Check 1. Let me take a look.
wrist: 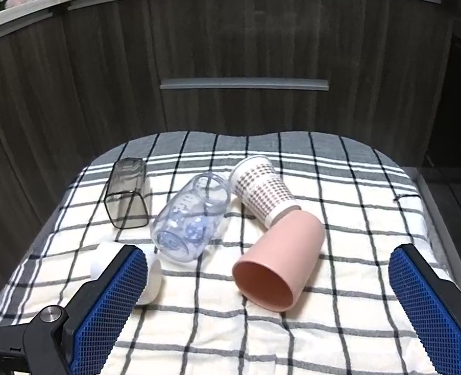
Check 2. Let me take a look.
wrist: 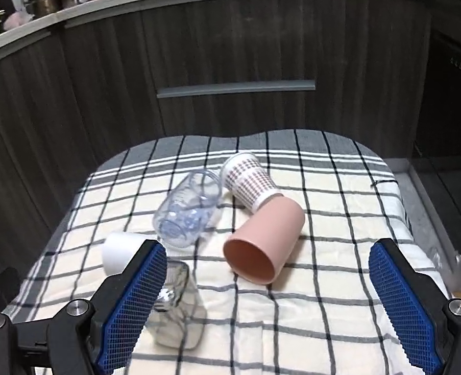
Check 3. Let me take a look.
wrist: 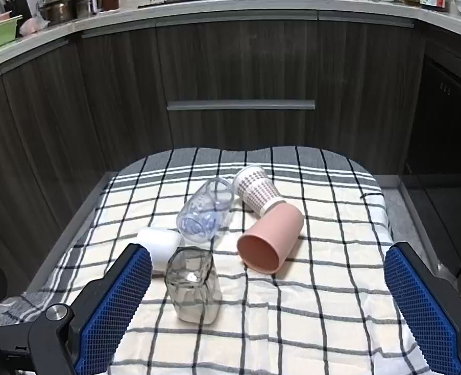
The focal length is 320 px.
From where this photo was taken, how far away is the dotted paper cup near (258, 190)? I'd say 55.2 centimeters.
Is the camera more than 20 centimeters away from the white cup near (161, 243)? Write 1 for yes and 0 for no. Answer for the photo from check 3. 1
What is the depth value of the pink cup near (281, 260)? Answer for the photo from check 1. Approximately 29.6 centimeters.
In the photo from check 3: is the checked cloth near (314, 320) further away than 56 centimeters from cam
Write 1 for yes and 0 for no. 0
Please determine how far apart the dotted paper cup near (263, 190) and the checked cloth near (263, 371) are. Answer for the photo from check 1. Roughly 22.2 centimeters.
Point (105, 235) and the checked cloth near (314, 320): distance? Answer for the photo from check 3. About 39.6 centimeters, straight-line.
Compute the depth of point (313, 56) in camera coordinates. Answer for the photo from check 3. Roughly 102.6 centimeters.
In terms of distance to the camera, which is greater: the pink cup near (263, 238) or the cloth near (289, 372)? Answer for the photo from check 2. Farther: the pink cup
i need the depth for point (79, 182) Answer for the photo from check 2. Close to 126.2 centimeters.
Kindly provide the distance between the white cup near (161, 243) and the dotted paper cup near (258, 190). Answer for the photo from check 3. I'd say 19.7 centimeters.
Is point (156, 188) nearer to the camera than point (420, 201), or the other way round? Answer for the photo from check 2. Point (156, 188) is nearer the lens.
